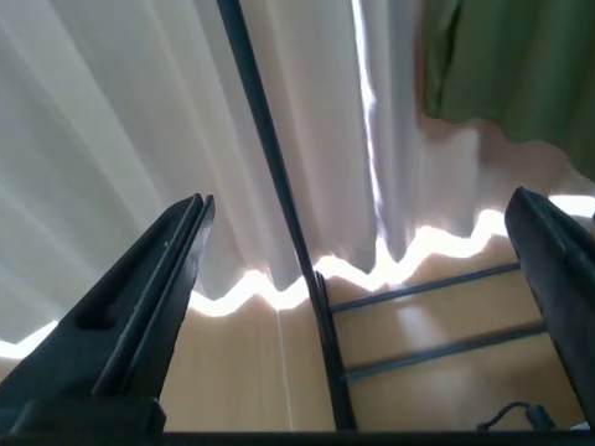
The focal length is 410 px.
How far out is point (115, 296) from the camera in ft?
0.358

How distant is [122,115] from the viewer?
2.066ft

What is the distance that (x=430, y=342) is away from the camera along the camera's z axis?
835mm

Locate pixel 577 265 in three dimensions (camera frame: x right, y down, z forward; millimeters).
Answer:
(81, 12, 111)

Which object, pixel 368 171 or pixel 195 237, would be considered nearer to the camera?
pixel 195 237

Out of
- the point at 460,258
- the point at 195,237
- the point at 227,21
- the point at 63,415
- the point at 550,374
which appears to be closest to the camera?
the point at 63,415

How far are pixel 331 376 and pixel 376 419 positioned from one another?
0.379ft

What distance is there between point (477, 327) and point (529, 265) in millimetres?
783

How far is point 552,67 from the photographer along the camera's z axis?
1.647 ft

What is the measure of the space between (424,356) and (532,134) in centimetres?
47.6

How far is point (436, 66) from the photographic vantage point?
601 mm

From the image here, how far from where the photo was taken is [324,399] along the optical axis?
31.59 inches

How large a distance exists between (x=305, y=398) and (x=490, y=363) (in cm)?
37.5

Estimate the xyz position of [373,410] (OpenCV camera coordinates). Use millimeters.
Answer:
(145, 360, 768)

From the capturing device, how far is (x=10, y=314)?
96.8 cm

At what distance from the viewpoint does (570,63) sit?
0.488m

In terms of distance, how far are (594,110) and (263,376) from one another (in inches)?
29.74

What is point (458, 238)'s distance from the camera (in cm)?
95.0

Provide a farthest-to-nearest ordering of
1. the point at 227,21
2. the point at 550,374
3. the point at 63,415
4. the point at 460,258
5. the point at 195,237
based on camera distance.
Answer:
the point at 460,258 → the point at 550,374 → the point at 227,21 → the point at 195,237 → the point at 63,415

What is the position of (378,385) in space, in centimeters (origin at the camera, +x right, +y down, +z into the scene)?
(16.1, 32.4, 79.8)

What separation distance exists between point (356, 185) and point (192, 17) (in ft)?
1.301

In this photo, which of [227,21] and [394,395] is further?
[394,395]

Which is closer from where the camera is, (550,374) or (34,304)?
(550,374)
